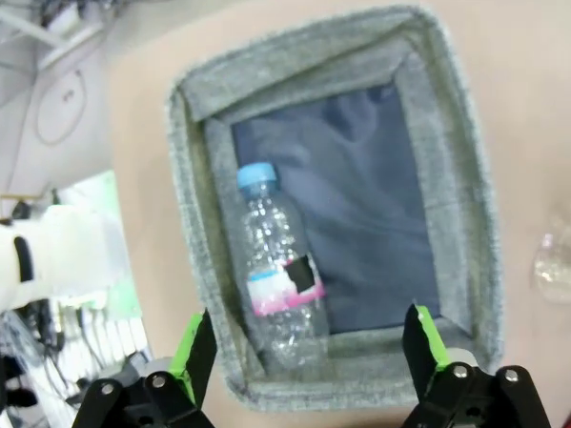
Prompt: distance camera the bottle at [277, 277]
Response: The camera sees the bottle at [277, 277] at a depth of 264 mm.

Prompt: Does the spot at pixel [22, 109] lie farther from the camera than the spot at pixel [340, 275]?
Response: yes

Prompt: Need the closer of the spot at pixel [530, 106] and the spot at pixel [163, 397] to the camera.
Response: Of the spot at pixel [530, 106] and the spot at pixel [163, 397], nearest the camera position is the spot at pixel [163, 397].

Prompt: Tell me the distance from the viewpoint to the spot at pixel [412, 145].
Response: In this image, the depth of the spot at pixel [412, 145] is roughly 288 mm.

Prompt: Camera-to-spot at pixel [451, 297] range?
Response: Along the camera's viewing axis, the spot at pixel [451, 297] is 274 mm out.

Prompt: The spot at pixel [362, 96] is how far from the camera?
Response: The photo places the spot at pixel [362, 96] at a depth of 297 mm.

